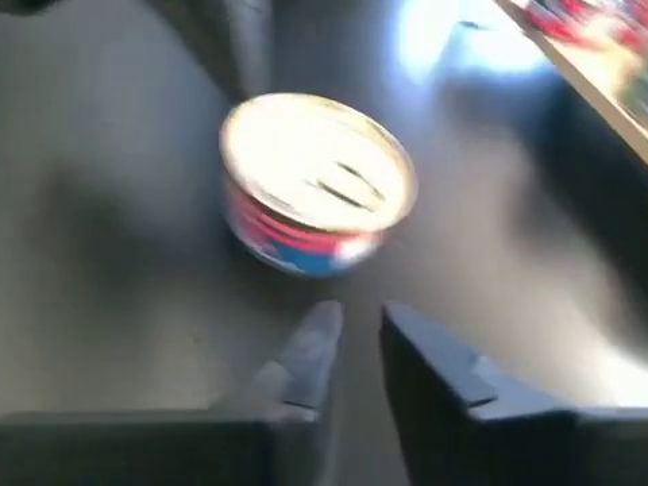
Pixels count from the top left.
Tell which is farther away: point x=578, y=327 or point x=195, y=359.
Point x=578, y=327.
Please compute the straight-line distance between point x=124, y=276 and point x=367, y=407. No need to be exact.
About 117 mm.
Based on this photo, what's the distance between point x=195, y=359 and point x=578, y=327? No need to be exact.
About 199 mm.
I'm trying to figure out how much farther back point x=624, y=265 is than point x=115, y=142. Any idea? No need to be exact.
About 45 mm.
how far away is point x=84, y=342 from point x=115, y=142
No need to be exact.
About 114 mm.
Tell me the distance from the viewpoint to point x=367, y=407. No need to be exact.
About 180 mm.
Camera-to-point x=84, y=342 range? No need to be exact.
About 167 mm.
